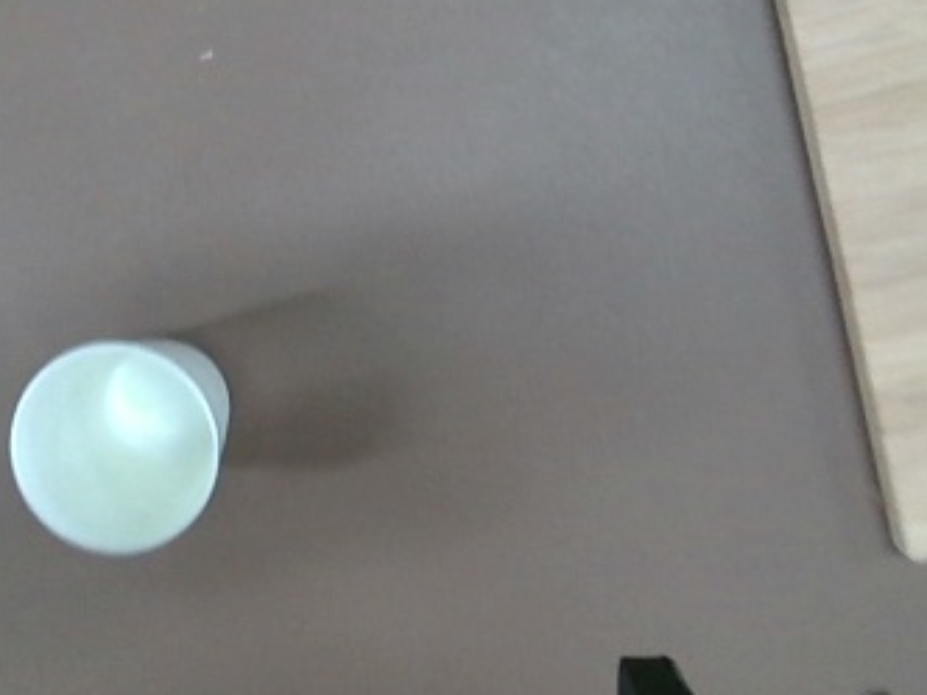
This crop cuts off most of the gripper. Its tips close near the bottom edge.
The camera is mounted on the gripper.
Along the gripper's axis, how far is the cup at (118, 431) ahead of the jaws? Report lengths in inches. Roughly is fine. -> 10 inches.
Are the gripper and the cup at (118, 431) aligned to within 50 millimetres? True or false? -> False.
